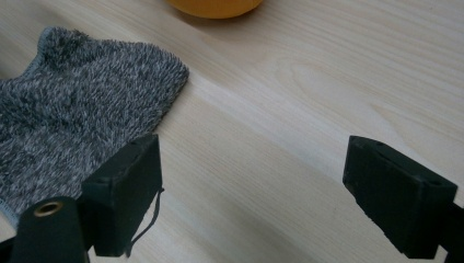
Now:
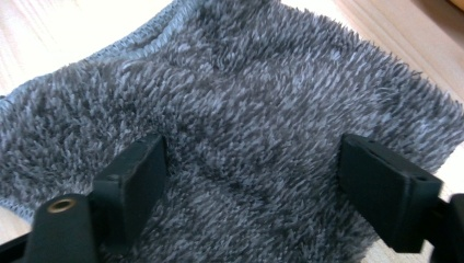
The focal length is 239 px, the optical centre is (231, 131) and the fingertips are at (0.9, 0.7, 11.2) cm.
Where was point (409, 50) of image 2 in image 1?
[176, 41]
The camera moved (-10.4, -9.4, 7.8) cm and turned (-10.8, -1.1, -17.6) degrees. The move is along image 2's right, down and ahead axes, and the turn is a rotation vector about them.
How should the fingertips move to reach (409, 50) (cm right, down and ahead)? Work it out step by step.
Match in image 1: (176, 41)
Lens distortion: small
With the camera's turn undone = (176, 41) rotated by (10.8, 1.1, 17.6) degrees = (215, -28)
Shift in x = 215 − 409 = -194 px
Pixels from centre = 215 − 231 = -16 px
Depth = (focal length × move right − pixels from centre × move ahead) / shift = (239 × (-10.4) − (-16) × 7.8) / (-194) = (-2485.6 − (-124.8)) / (-194) = -2360.8 / (-194) = 12.2 cm
Right of the camera = (x − centre x) × depth / focal length = (409 − 231) × 12.2 / 239 = 9.1 cm
Down from the camera = (y − centre y) × depth / focal length = (50 − 131) × 12.2 / 239 = -4.1 cm
Offset = (right, down, depth) − fingertips = (9.1, -4.1, 12.2) − (0.9, 0.7, 11.2) = (8.2, -4.8, 1.0) cm
Is that point where the fingertips would close? no
